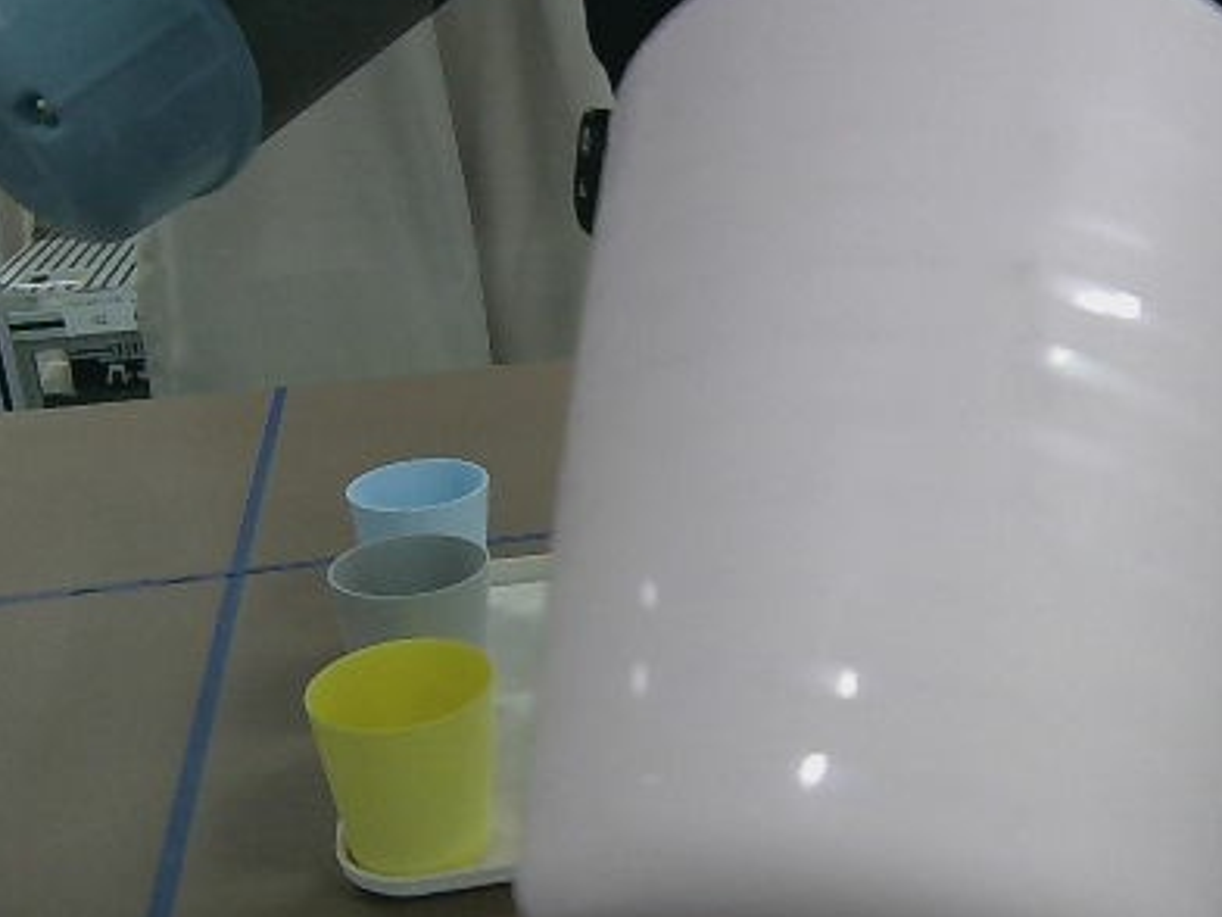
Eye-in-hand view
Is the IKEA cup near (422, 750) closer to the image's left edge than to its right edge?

yes

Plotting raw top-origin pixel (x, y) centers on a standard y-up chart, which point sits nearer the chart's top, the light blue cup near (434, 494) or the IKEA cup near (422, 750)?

the IKEA cup

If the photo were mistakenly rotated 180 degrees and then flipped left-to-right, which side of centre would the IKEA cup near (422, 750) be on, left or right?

left

